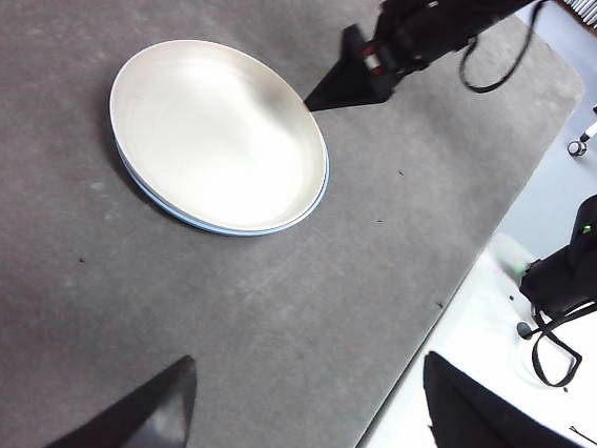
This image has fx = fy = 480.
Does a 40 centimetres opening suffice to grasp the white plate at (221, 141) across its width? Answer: Yes
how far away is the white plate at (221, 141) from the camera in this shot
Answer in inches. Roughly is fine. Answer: About 18 inches from the camera.
